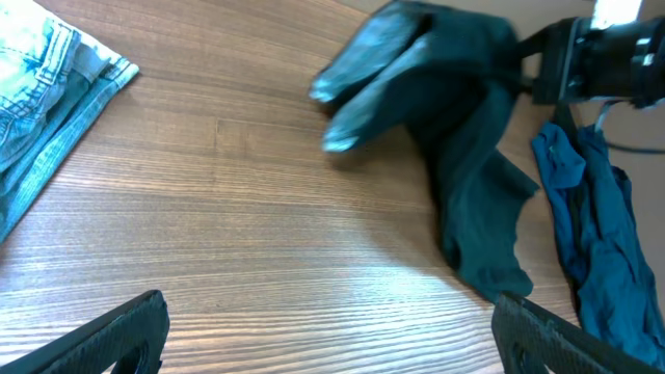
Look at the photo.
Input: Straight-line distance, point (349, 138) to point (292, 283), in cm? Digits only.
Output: 18.0
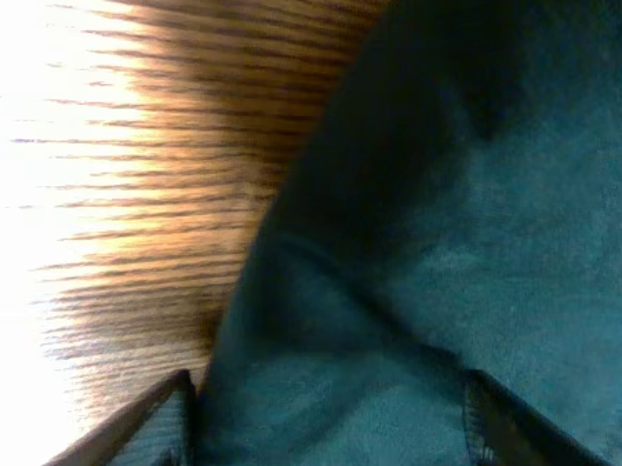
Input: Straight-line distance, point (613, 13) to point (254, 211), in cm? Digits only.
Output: 8.8
